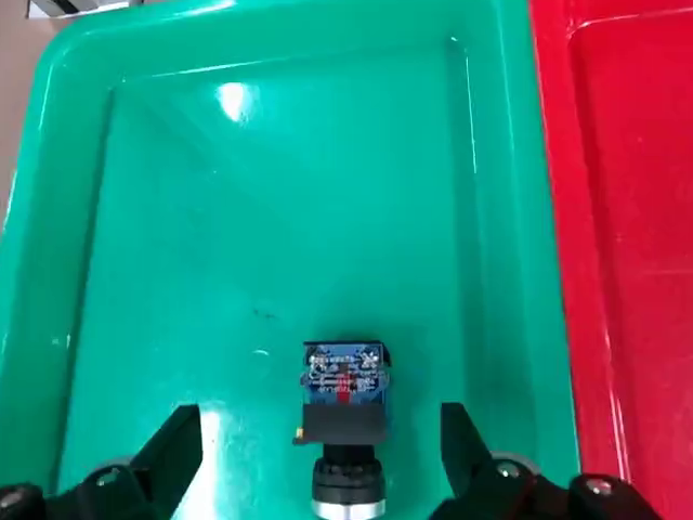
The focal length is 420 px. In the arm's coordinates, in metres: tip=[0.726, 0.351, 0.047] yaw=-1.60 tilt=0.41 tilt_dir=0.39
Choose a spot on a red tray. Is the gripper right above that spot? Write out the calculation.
Red tray: at (614, 56)
Going straight down, the gripper lands at: (332, 406)
Gap right in the picture ≈ 0.137 m
Gap up in the picture ≈ 0.163 m
Picture right, in the arm's axes = (cos(yaw), sin(yaw)) = (cos(-1.60), sin(-1.60)) = (-0.029, -1.000)
Picture up, in the arm's axes = (-sin(yaw), cos(yaw)) = (1.000, -0.029)
Move = gap right × picture right + gap up × picture up = 0.137 × (-0.029, -1.000) + 0.163 × (1.000, -0.029) = (0.159, -0.142) m
Target = tip + move = (0.726, 0.351) + (0.159, -0.142) = (0.885, 0.209) m
Length of the move = √(0.159² + (-0.142)²) = 0.213 m
Lined up (within 0.02 m)? 0.213 ≥ 0.02, so no
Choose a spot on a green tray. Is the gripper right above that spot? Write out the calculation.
Green tray: at (253, 178)
Going straight down, the gripper lands at: (332, 406)
Gap right in the picture ≈ -0.049 m
Gap up in the picture ≈ 0.116 m
Picture right, in the arm's axes = (cos(yaw), sin(yaw)) = (cos(-1.60), sin(-1.60)) = (-0.029, -1.000)
Picture up, in the arm's axes = (-sin(yaw), cos(yaw)) = (1.000, -0.029)
Move = gap right × picture right + gap up × picture up = -0.049 × (-0.029, -1.000) + 0.116 × (1.000, -0.029) = (0.117, 0.046) m
Target = tip + move = (0.726, 0.351) + (0.117, 0.046) = (0.843, 0.397) m
Length of the move = √(0.117² + 0.046²) = 0.126 m
Lined up (within 0.02 m)? 0.126 ≥ 0.02, so no
